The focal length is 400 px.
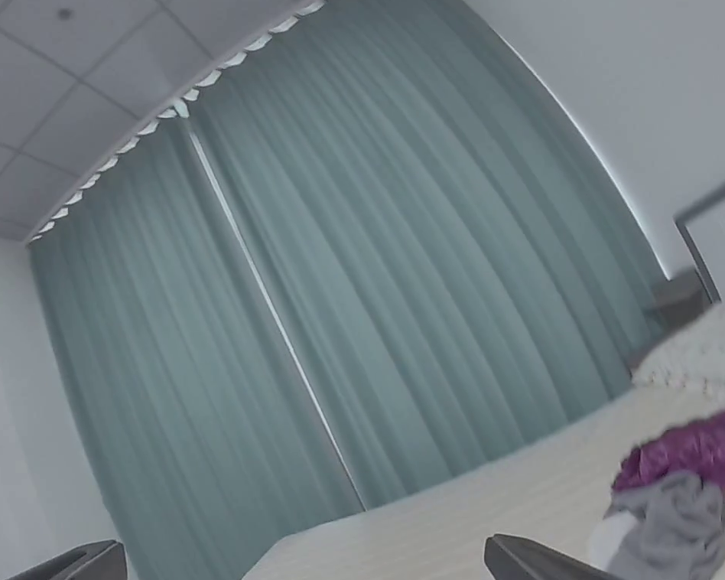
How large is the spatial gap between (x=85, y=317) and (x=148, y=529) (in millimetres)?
1425

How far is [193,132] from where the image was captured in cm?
216.8

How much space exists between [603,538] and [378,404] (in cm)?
125.9

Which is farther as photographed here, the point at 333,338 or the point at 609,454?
the point at 333,338

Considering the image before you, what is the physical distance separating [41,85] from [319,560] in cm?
252.5

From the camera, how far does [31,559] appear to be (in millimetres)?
1487

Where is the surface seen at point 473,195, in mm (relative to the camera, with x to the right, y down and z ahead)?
(501, -424, 1785)

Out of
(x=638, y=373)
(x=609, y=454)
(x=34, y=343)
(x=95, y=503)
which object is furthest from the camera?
(x=34, y=343)

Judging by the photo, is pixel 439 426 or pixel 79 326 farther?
pixel 79 326

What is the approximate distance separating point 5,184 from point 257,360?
2025 mm

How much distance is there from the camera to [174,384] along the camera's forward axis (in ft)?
6.424

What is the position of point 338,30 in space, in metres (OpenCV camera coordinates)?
(-0.090, -1.461, 2.068)

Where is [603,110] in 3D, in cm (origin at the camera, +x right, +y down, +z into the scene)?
(99.5, -74.6, 148.7)

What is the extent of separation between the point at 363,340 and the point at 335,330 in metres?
0.140

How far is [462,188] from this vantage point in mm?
1797

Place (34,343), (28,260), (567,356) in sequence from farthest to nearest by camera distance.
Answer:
(28,260) → (34,343) → (567,356)

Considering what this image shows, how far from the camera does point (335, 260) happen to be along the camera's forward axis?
1.865 m

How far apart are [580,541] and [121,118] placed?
9.362 feet

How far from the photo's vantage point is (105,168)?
2.314 metres

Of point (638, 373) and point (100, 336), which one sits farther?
point (100, 336)

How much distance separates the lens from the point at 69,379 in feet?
7.042

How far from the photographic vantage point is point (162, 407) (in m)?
1.956

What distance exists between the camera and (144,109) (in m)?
2.160
